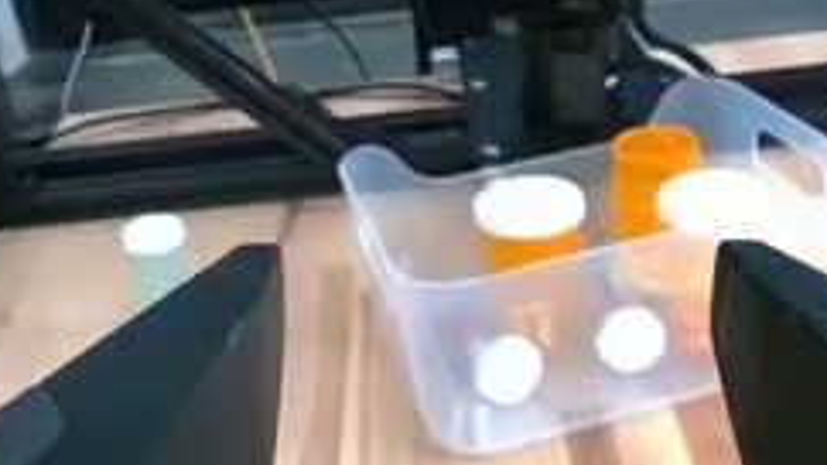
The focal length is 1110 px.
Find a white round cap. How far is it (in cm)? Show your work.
Pixel: (527, 210)
Endpoints: (473, 206), (586, 206)
Apparent size = 586 - 473 = 113 px
Real size ≈ 4.7 cm
Depth = focal length · real size / apparent size = 1110 · 4.7 / 113 = 46.2 cm
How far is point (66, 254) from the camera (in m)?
0.615
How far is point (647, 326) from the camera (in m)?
0.416
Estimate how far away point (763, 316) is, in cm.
9.2
